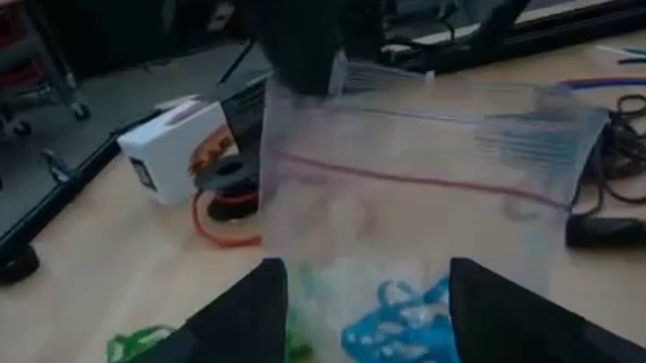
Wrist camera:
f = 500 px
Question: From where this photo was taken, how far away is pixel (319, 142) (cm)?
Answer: 19.8 cm from the camera.

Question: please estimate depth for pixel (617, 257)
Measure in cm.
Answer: Pixel (617, 257) sits about 27.8 cm away.

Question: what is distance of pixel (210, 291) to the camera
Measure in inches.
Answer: 14.2 in or so.

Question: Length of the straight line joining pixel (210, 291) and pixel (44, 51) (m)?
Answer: The distance is about 3.879 m.

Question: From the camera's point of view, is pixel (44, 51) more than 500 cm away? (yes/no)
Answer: no

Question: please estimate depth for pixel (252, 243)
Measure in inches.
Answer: Estimated at 15.6 in.

